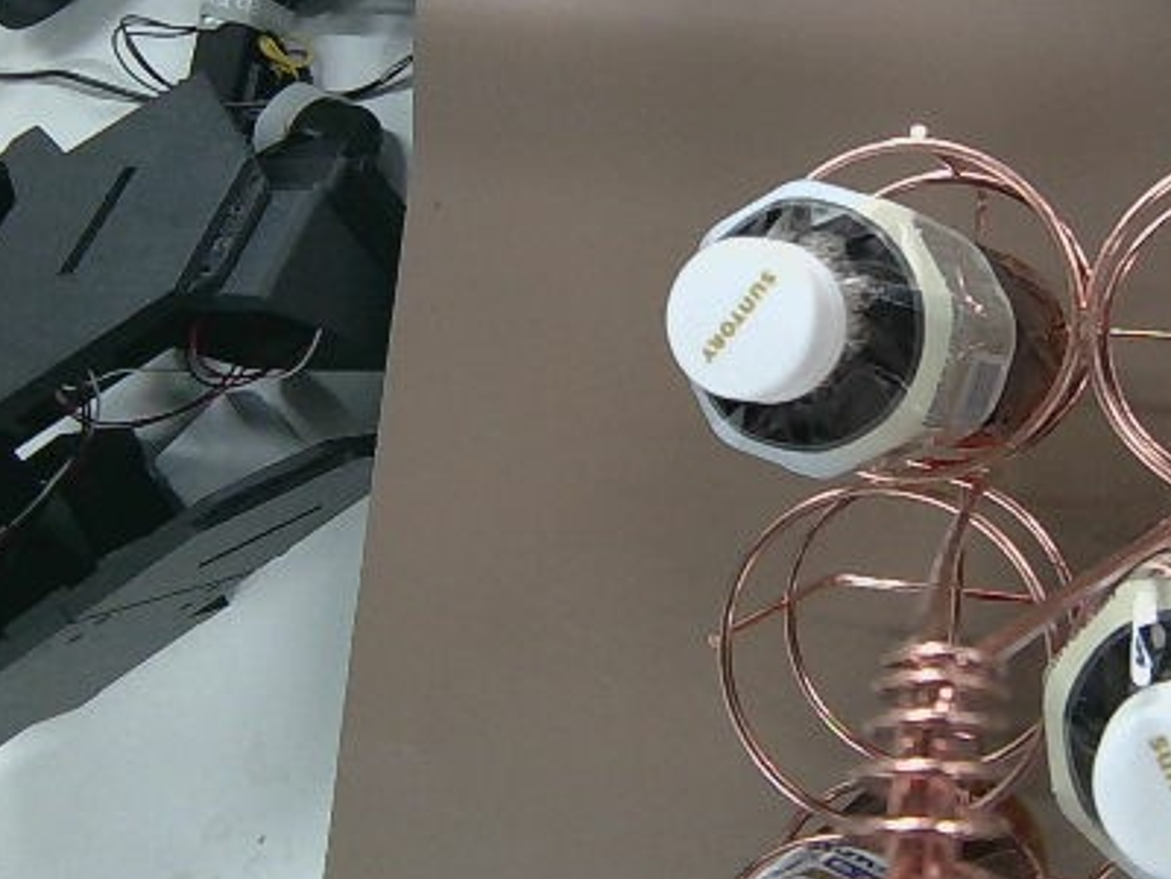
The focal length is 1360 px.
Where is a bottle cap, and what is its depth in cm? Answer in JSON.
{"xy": [759, 309], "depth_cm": 27.3}
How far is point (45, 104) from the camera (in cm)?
67.1
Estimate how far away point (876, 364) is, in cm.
28.3
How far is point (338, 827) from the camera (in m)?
0.518
